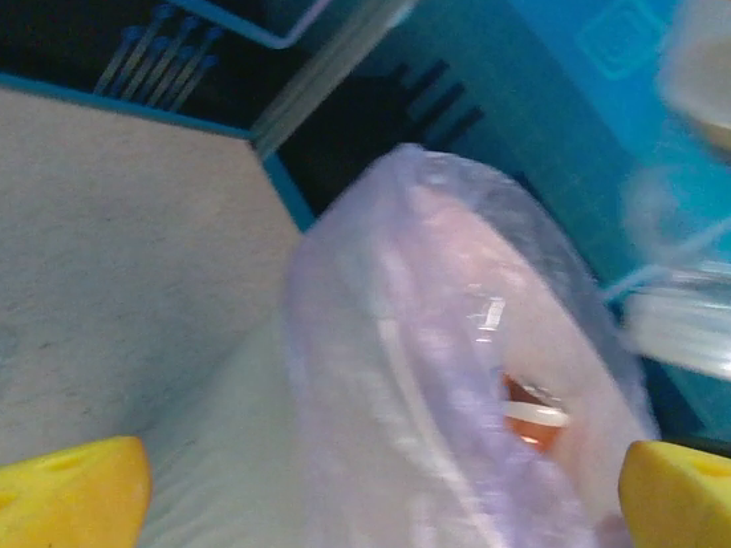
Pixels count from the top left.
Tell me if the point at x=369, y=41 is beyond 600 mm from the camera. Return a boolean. true
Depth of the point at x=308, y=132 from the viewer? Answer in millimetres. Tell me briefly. The point at x=308, y=132 is at a depth of 830 mm.
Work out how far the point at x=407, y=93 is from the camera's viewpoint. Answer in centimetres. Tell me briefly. Along the camera's viewing axis, the point at x=407, y=93 is 73.5 cm out.
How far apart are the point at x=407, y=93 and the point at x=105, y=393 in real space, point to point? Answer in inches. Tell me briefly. The point at x=407, y=93 and the point at x=105, y=393 sit about 21.6 in from each other.
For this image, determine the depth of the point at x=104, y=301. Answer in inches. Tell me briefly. The camera is separated from the point at x=104, y=301 by 18.1 in.
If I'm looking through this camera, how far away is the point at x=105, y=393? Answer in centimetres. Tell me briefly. The camera sees the point at x=105, y=393 at a depth of 41.2 cm.
